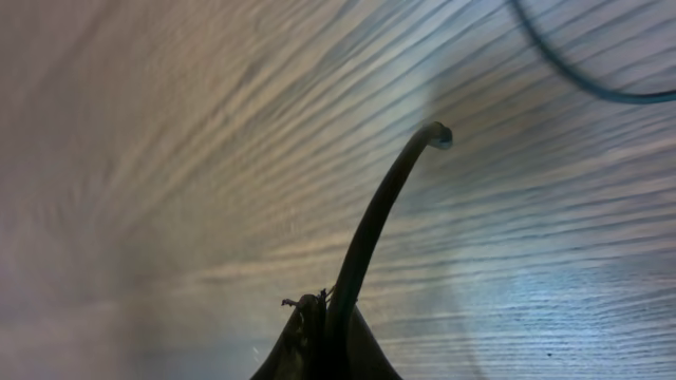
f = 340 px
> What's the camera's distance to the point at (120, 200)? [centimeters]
30.9 centimeters
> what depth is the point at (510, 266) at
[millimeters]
186 millimeters
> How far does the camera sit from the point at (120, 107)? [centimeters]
27.0 centimeters
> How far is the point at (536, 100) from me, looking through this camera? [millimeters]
156 millimeters
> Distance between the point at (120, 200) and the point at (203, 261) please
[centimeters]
9.9 centimeters
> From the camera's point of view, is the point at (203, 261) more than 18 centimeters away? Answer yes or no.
yes
